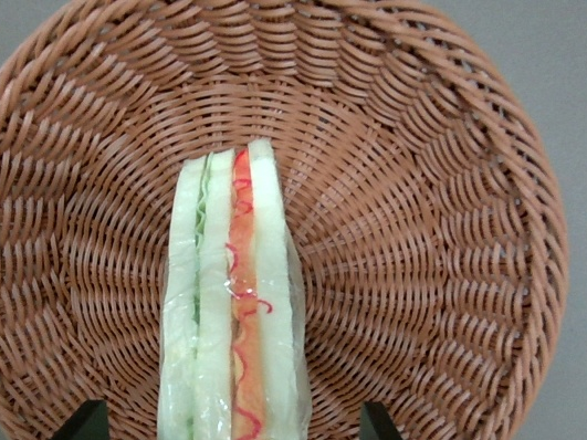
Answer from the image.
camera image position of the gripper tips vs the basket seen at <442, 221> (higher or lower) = lower
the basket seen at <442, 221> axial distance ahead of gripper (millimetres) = 76
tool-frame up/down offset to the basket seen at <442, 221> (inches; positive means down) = -2.6
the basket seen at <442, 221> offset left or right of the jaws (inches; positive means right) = 4.1
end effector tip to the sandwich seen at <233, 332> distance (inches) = 1.2
